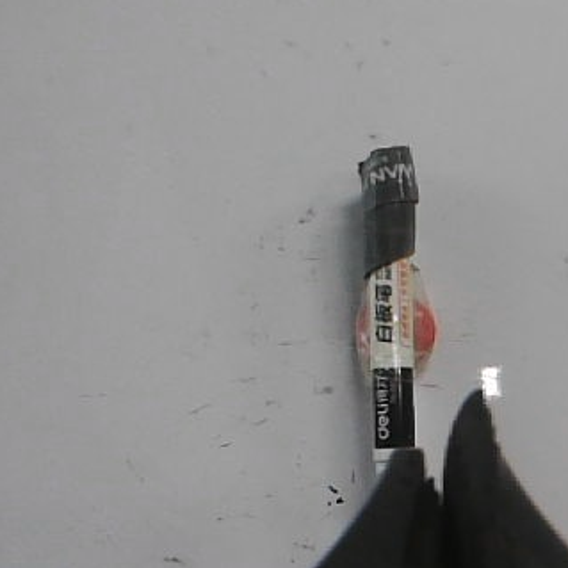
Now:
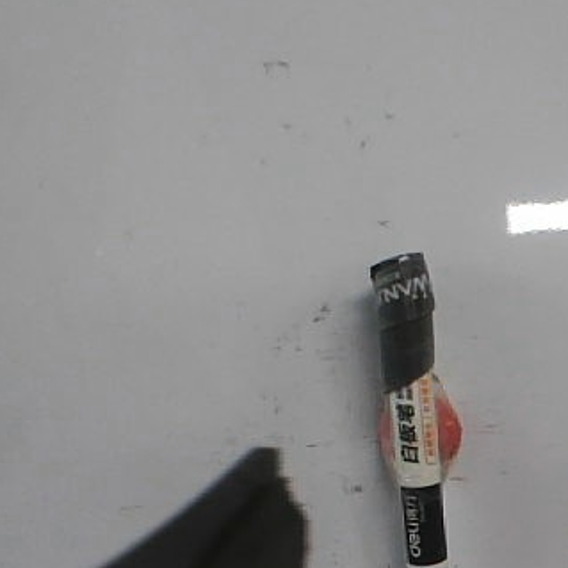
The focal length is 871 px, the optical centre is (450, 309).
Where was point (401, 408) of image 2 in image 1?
[379, 289]
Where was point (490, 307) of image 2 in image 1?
[470, 220]
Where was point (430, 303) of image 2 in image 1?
[414, 193]
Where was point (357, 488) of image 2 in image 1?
[326, 389]
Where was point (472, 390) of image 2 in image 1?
[449, 299]
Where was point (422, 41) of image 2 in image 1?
out of view
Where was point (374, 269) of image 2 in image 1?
[363, 164]
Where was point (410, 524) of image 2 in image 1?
[380, 406]
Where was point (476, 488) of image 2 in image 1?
[447, 394]
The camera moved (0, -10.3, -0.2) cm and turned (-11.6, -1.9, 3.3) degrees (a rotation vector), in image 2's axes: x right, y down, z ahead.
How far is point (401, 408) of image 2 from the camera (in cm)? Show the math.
Same point in image 1: (379, 289)
Lens distortion: small
With the camera's turn undone = (379, 289) rotated by (11.6, 1.9, -3.3) degrees = (400, 113)
Disparity in y = 113 - 408 = -295 px
Pixels from centre = 113 - 309 = -196 px
Depth = (focal length * move down - pixels from centre * move ahead) / disparity = (871 * (-10.3) - (-196) * (-0.2)) / (-295) = (-8971.3 - 39.2) / (-295) = -9010.5 / (-295) = 30.5 cm
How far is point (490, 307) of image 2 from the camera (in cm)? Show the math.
Same point in image 1: (470, 220)
Lens distortion: small
With the camera's turn undone = (470, 220) rotated by (11.6, 1.9, -3.3) degrees = (490, 33)
Disparity in y = 33 - 307 = -274 px
Pixels from centre = 33 - 309 = -276 px
Depth = (focal length * move down - pixels from centre * move ahead) / disparity = (871 * (-10.3) - (-276) * (-0.2)) / (-274) = (-8971.3 - 55.2) / (-274) = -9026.5 / (-274) = 32.9 cm
